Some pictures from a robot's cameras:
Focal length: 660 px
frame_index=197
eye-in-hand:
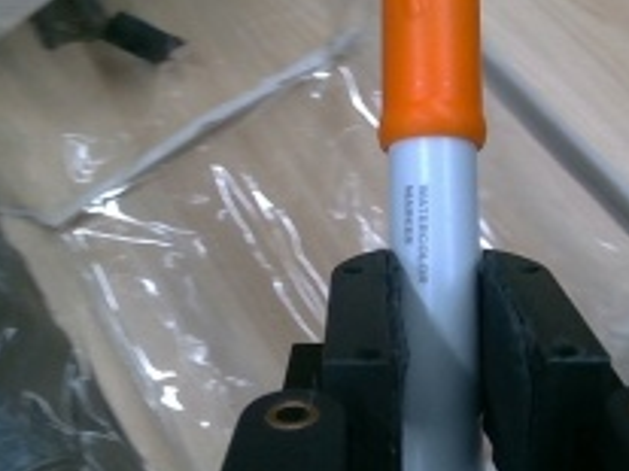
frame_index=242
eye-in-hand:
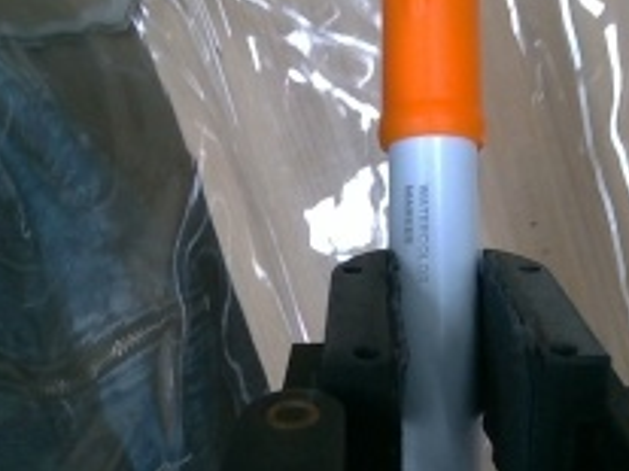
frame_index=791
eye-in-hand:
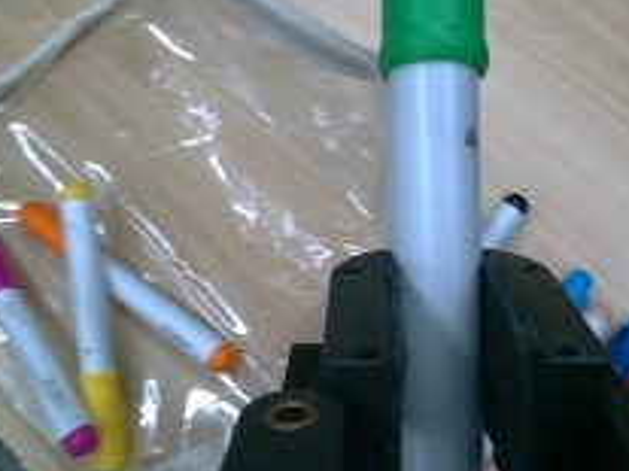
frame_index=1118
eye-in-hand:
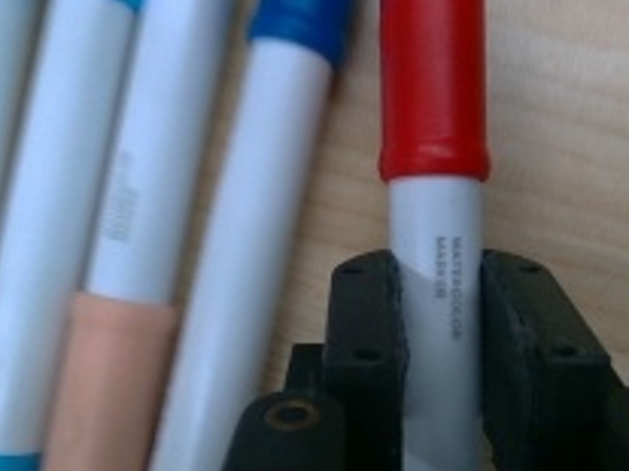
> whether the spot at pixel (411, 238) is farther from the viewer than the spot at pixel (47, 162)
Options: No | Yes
No
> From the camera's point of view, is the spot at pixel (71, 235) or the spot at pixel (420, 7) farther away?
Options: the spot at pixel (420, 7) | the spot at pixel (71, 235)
the spot at pixel (71, 235)
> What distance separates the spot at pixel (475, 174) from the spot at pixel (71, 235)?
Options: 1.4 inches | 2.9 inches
2.9 inches
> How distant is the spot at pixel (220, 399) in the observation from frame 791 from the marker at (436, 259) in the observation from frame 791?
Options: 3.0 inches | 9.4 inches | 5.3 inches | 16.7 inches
9.4 inches
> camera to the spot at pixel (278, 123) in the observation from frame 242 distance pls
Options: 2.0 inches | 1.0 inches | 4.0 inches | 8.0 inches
8.0 inches
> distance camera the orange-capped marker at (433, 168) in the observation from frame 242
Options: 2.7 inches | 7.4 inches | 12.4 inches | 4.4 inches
4.4 inches
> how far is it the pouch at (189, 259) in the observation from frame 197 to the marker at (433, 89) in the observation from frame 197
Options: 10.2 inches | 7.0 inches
10.2 inches
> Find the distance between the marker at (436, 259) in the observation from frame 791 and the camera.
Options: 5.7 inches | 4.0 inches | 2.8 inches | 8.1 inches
4.0 inches
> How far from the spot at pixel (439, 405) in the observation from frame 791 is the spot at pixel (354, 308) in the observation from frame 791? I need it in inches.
0.9 inches.
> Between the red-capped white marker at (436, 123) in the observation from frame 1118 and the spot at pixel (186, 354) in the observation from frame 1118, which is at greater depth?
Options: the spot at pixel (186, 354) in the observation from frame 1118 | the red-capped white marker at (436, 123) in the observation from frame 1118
the spot at pixel (186, 354) in the observation from frame 1118
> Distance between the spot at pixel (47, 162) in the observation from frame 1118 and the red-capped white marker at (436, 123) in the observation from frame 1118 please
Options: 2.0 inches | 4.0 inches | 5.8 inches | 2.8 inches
2.8 inches
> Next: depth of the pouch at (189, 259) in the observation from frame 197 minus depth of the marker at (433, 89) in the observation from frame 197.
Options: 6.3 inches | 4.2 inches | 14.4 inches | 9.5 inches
9.5 inches
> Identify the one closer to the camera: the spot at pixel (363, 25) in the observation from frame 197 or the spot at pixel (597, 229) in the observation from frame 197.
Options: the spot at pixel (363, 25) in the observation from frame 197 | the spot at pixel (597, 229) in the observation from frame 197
the spot at pixel (597, 229) in the observation from frame 197
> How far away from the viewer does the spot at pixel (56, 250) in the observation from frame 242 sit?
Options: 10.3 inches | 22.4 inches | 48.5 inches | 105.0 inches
10.3 inches
